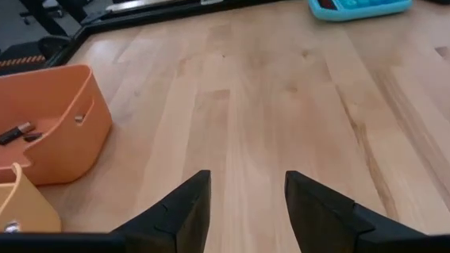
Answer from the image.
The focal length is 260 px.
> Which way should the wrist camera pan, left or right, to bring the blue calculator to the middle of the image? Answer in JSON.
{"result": "right"}
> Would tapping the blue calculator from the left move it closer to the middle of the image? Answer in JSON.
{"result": "no"}
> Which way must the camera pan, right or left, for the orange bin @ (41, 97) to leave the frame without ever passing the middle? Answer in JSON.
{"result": "right"}
